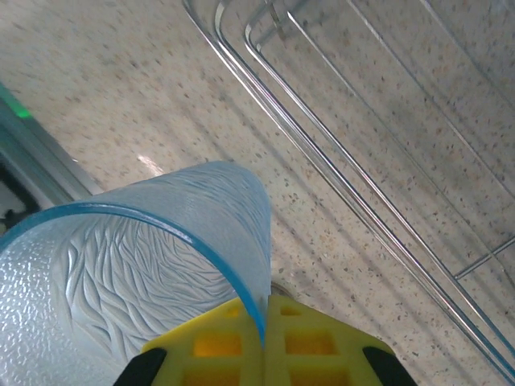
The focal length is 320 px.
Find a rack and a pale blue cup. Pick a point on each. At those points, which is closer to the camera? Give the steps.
Rack: pixel (444, 231), depth ≈ 22.3 cm
Pale blue cup: pixel (106, 271), depth ≈ 12.1 cm
Depths: 12.1 < 22.3
Answer: pale blue cup
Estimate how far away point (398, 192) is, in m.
0.221
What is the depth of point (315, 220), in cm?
23.2
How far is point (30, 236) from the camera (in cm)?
9.4
